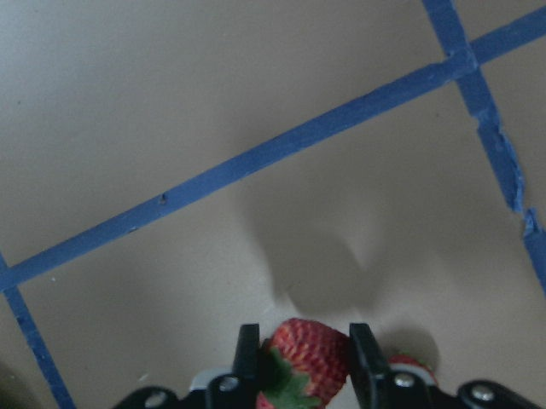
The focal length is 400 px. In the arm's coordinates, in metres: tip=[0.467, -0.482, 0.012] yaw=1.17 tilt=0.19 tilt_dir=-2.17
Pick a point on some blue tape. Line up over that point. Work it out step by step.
Blue tape: pixel (14, 297)
Going straight down, the gripper lands at: (304, 348)
Gap right in the picture ≈ -0.153 m
Gap up in the picture ≈ 0.010 m
Picture right, in the arm's axes = (cos(yaw), sin(yaw)) = (cos(1.17), sin(1.17)) = (0.390, 0.921)
Picture up, in the arm's axes = (-sin(yaw), cos(yaw)) = (-0.921, 0.390)
Move = gap right × picture right + gap up × picture up = -0.153 × (0.390, 0.921) + 0.010 × (-0.921, 0.390) = (-0.069, -0.137) m
Goal = tip + move = (0.467, -0.482) + (-0.069, -0.137) = (0.398, -0.619) m
Length of the move = √((-0.069)² + (-0.137)²) = 0.153 m
Lined up before moving (within 0.02 m)? 0.153 ≥ 0.02, so no
